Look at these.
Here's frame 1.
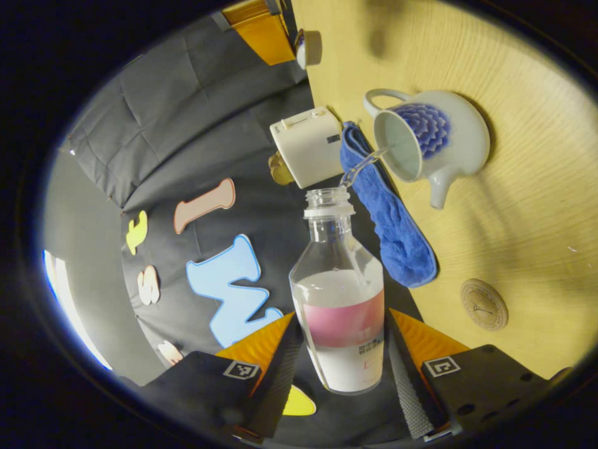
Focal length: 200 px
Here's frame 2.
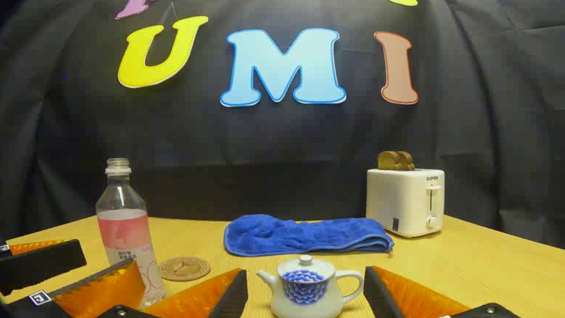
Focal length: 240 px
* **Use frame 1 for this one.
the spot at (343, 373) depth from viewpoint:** 9 centimetres
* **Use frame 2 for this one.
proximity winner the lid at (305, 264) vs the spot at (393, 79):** The lid at (305, 264)
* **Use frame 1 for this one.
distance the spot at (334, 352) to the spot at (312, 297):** 5 centimetres
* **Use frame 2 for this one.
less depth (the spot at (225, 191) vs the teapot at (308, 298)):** The teapot at (308, 298)
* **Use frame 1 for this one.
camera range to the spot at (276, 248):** 53 centimetres
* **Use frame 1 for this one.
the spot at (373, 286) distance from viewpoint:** 10 centimetres
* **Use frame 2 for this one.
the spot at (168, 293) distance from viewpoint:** 25 centimetres
